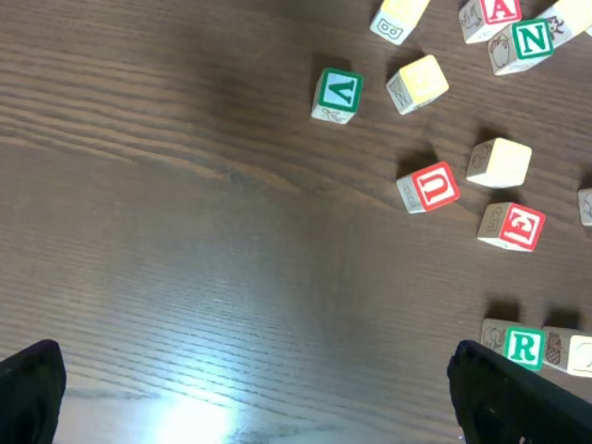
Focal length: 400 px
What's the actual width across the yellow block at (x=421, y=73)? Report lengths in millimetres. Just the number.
29
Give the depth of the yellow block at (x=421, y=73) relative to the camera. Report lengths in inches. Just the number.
11.8
